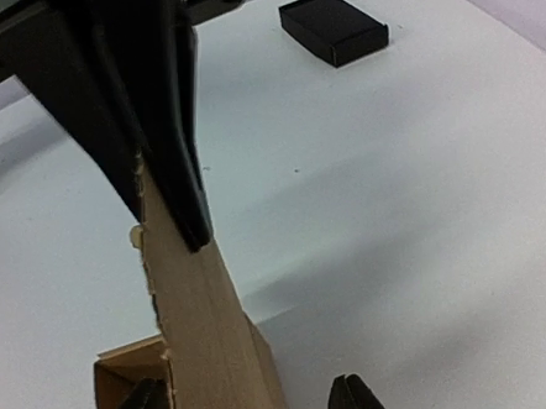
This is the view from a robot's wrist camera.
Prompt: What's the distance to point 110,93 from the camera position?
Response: It's 98 mm away.

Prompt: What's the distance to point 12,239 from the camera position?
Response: It's 388 mm away.

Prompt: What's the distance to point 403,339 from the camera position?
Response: It's 285 mm away.

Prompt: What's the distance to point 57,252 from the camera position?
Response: It's 371 mm away.

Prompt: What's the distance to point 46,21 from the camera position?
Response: It's 87 mm away.

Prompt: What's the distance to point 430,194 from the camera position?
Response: It's 353 mm away.

